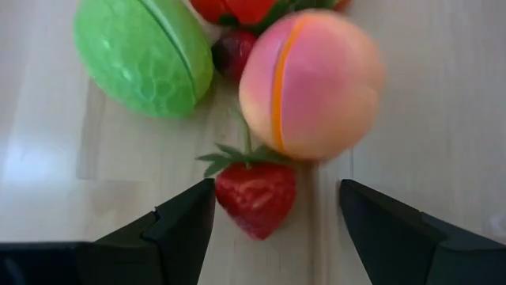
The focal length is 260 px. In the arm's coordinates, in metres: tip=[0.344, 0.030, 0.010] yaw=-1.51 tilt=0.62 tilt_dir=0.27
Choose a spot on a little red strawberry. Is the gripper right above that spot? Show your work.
Little red strawberry: pixel (254, 196)
Spot straight below the gripper: (278, 189)
Error right in the picture ≈ -0.008 m
Error up in the picture ≈ -0.004 m
Picture right, in the arm's axes = (cos(yaw), sin(yaw)) = (cos(-1.51), sin(-1.51)) = (0.061, -0.998)
Picture up, in the arm's axes = (-sin(yaw), cos(yaw)) = (0.998, 0.061)
Move = error right × picture right + error up × picture up = -0.008 × (0.061, -0.998) + (-0.004) × (0.998, 0.061) = (-0.004, 0.008) m
New position = tip + move = (0.344, 0.030) + (-0.004, 0.008) = (0.340, 0.038) m
Length of the move = √((-0.004)² + 0.008²) = 0.009 m
Lined up (within 0.02 m)? 0.009 < 0.02, so yes
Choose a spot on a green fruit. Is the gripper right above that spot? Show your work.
Green fruit: pixel (144, 54)
Spot straight below the gripper: (278, 189)
Error right in the picture ≈ -0.045 m
Error up in the picture ≈ 0.046 m
Picture right, in the arm's axes = (cos(yaw), sin(yaw)) = (cos(-1.51), sin(-1.51)) = (0.061, -0.998)
Picture up, in the arm's axes = (-sin(yaw), cos(yaw)) = (0.998, 0.061)
Move = error right × picture right + error up × picture up = -0.045 × (0.061, -0.998) + 0.046 × (0.998, 0.061) = (0.043, 0.048) m
New position = tip + move = (0.344, 0.030) + (0.043, 0.048) = (0.387, 0.078) m
Length of the move = √(0.043² + 0.048²) = 0.064 m
Lined up (within 0.02 m)? 0.064 ≥ 0.02, so no
